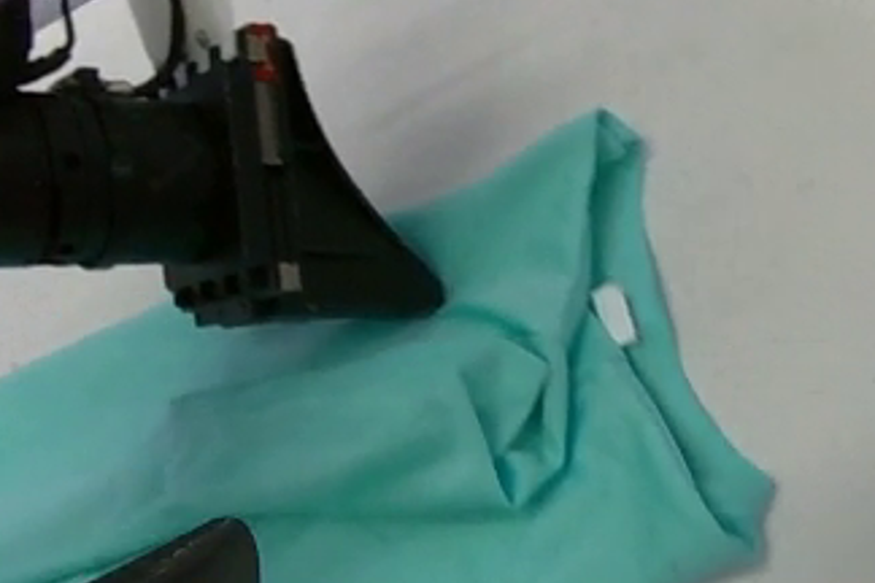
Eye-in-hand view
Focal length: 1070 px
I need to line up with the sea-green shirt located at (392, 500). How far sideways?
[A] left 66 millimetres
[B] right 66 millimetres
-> [A]
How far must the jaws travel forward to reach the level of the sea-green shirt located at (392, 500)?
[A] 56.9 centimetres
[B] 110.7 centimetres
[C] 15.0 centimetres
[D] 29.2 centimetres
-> [C]
